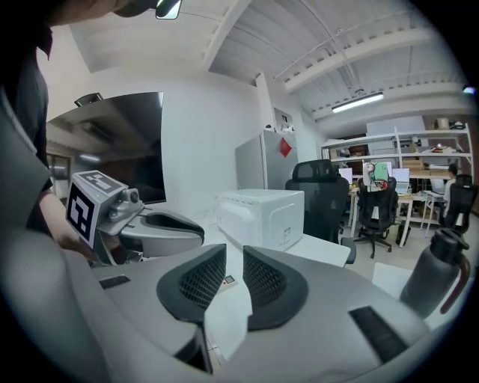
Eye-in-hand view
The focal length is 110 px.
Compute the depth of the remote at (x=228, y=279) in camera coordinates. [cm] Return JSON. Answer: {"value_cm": 33.4}
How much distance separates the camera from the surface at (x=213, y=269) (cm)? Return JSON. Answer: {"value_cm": 8.2}
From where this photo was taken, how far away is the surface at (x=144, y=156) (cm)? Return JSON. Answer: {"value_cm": 52.0}
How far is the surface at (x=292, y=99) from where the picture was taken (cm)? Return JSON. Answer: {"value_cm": 171.0}
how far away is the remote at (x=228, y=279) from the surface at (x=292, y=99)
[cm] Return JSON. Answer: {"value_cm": 271.8}
